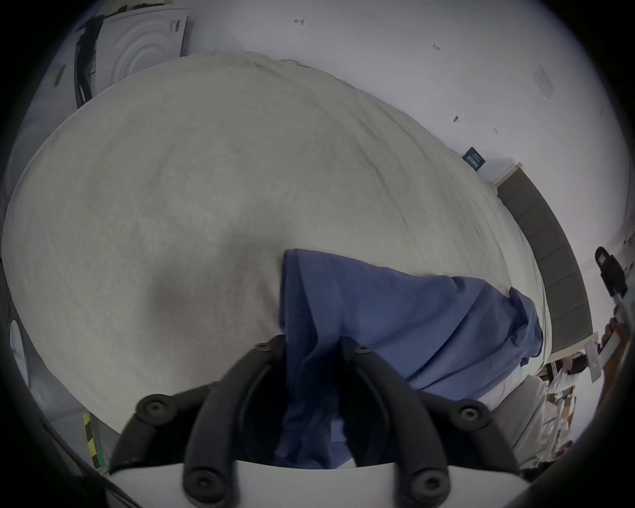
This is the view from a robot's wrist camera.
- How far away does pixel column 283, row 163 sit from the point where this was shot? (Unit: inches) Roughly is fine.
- About 7 inches.
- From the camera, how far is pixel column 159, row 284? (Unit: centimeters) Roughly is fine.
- About 9 centimeters.
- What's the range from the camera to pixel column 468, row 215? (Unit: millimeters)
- About 337 millimeters.
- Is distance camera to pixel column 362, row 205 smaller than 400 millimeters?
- Yes.
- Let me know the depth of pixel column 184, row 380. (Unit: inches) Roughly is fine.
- About 3 inches.
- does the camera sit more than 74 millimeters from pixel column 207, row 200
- Yes.
